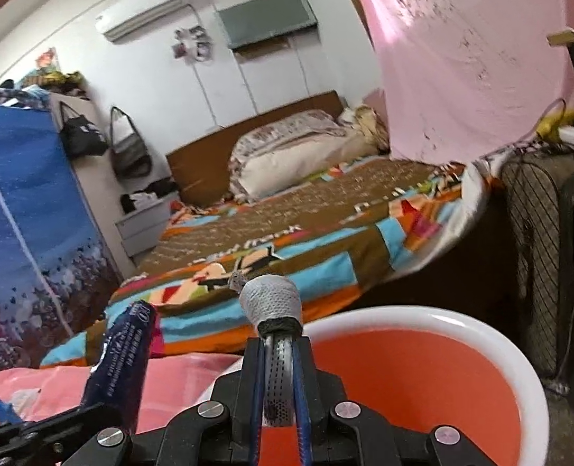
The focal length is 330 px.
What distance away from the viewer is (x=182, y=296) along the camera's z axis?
0.648 m

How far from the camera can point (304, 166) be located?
1.902 metres

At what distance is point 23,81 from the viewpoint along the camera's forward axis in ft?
6.068

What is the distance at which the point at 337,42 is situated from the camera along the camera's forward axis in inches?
79.78

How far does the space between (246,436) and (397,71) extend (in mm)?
1648

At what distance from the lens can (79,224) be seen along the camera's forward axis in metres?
1.566

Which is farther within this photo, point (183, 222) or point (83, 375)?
point (183, 222)

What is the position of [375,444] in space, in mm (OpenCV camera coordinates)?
(20, 47, 60)

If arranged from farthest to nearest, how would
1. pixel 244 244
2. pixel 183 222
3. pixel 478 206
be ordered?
1. pixel 183 222
2. pixel 244 244
3. pixel 478 206

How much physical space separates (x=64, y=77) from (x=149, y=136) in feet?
3.095

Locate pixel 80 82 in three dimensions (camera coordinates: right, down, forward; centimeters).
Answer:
(-174.2, -135.2, 216.7)

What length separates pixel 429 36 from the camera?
3.407 feet

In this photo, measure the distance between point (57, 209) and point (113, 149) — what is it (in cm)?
108.5

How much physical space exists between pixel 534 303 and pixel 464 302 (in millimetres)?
162

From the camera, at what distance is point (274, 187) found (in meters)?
1.879

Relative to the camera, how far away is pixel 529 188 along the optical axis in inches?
18.70

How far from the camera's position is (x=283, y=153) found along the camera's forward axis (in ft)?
6.308

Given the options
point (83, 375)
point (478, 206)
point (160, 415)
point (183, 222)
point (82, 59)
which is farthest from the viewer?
point (82, 59)

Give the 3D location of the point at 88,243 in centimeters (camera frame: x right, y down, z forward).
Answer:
(-111.1, 4.0, 158.7)

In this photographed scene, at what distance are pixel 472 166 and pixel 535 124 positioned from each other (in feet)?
1.331

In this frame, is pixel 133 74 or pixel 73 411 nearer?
pixel 73 411

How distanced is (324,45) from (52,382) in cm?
271.3

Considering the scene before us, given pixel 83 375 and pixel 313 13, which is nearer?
pixel 83 375
